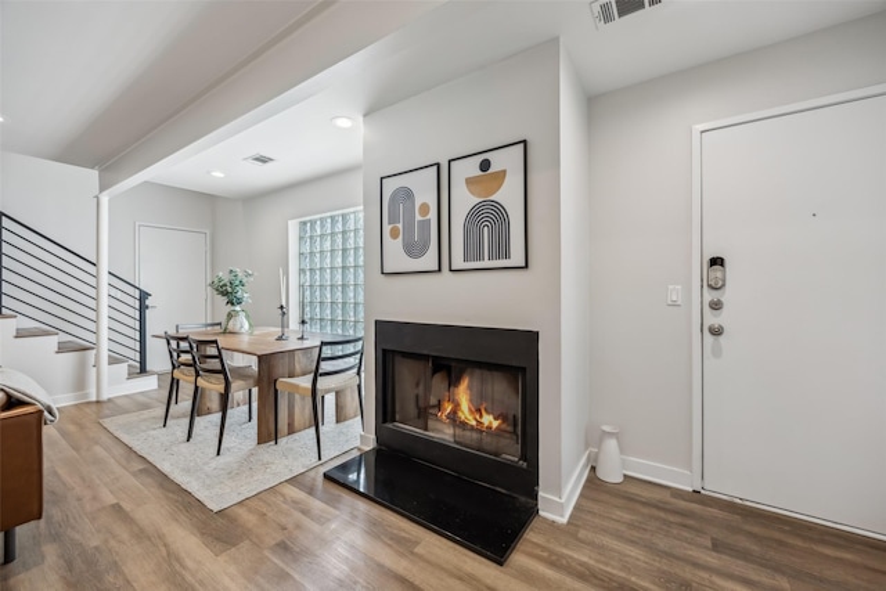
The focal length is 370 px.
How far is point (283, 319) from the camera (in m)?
3.344
